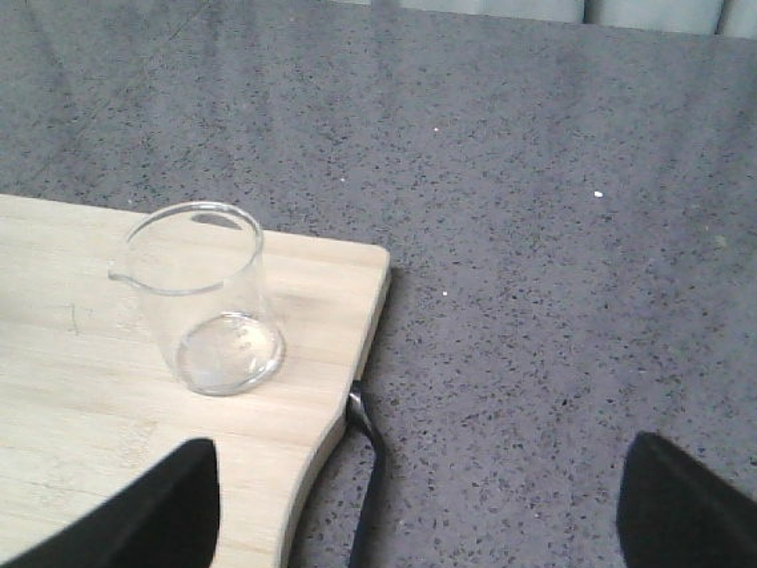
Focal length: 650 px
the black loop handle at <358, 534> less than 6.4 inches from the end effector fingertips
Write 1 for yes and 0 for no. 1
